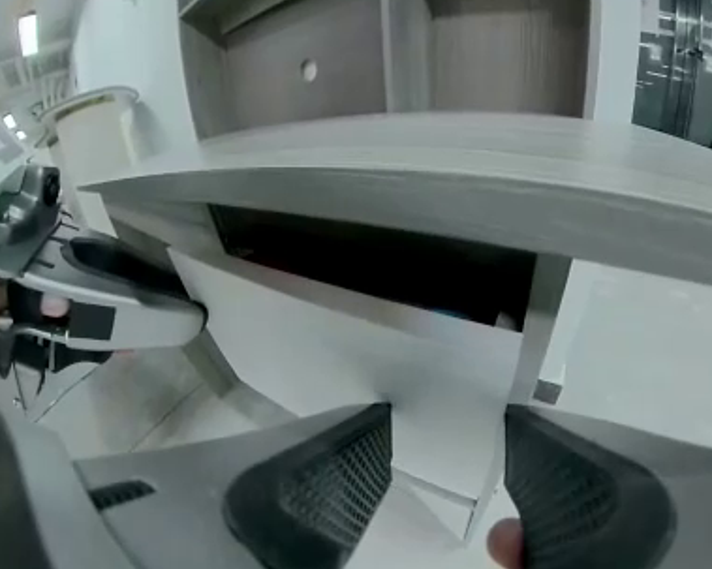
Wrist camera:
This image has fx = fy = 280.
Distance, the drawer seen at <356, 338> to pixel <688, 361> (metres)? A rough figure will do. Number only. 1.18
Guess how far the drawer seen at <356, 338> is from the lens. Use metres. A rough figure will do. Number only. 0.11
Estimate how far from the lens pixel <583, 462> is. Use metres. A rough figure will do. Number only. 0.05
